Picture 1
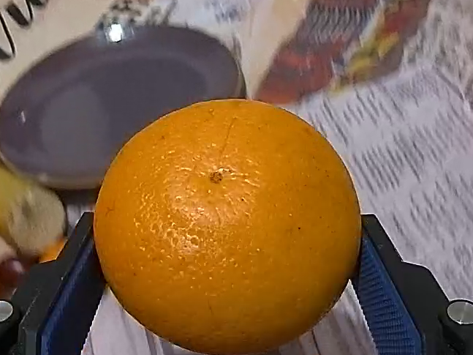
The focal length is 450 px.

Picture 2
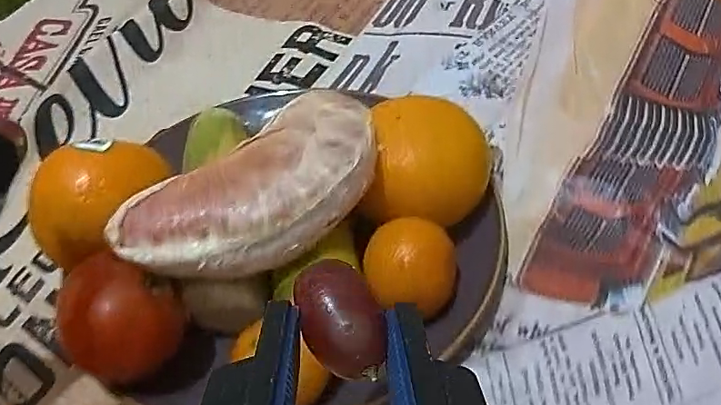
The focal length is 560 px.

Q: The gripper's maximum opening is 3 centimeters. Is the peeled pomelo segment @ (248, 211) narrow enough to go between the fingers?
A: No.
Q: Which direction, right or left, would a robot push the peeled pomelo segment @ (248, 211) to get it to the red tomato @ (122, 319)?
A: left
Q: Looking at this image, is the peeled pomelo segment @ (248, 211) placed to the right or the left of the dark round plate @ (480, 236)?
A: left
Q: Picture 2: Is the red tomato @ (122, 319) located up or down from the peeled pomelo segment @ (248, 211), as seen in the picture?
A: down
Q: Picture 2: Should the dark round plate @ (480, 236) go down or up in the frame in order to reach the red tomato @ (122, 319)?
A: down
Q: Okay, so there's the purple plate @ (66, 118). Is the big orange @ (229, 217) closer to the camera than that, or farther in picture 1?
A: closer
